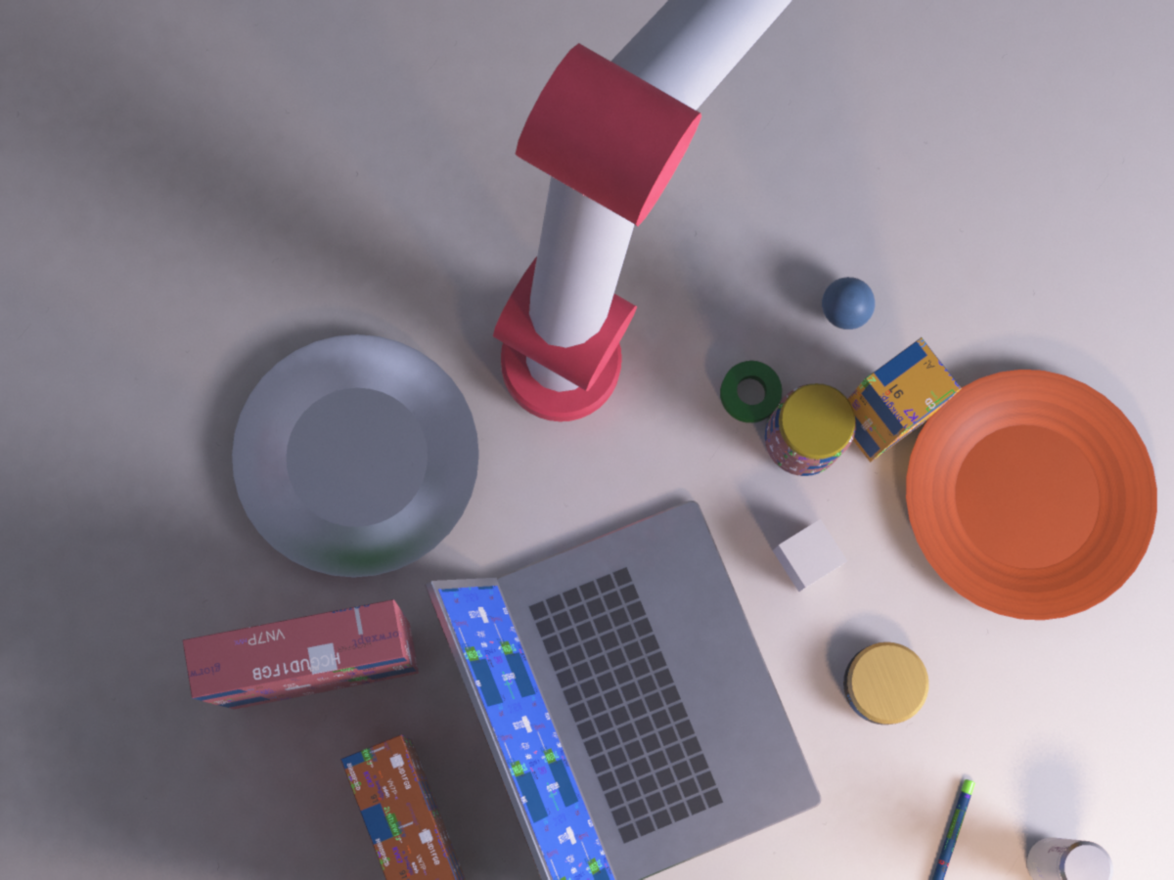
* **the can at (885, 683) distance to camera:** 2.07m
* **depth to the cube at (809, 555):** 2.07m
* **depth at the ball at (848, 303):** 2.11m
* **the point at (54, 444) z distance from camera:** 2.11m
